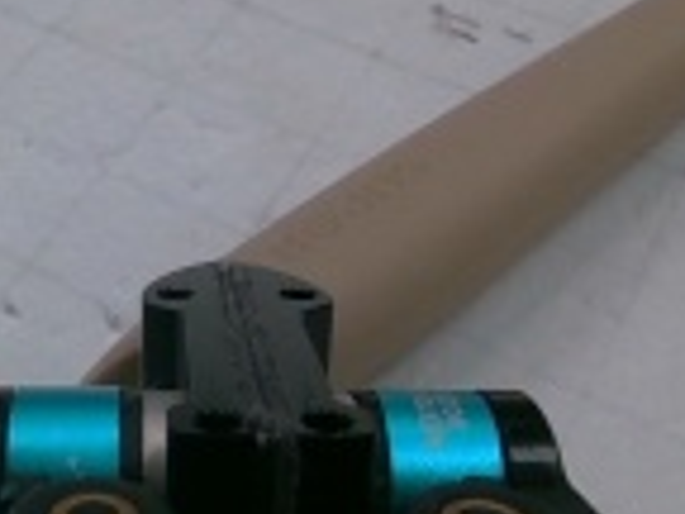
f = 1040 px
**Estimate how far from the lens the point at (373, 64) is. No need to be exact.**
Roughly 0.16 m

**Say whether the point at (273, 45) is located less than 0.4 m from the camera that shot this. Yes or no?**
Yes

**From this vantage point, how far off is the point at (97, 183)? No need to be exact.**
Roughly 0.15 m

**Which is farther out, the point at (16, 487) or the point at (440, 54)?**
The point at (440, 54)

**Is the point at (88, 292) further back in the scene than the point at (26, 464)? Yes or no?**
Yes

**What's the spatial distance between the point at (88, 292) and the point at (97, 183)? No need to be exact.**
Roughly 0.02 m

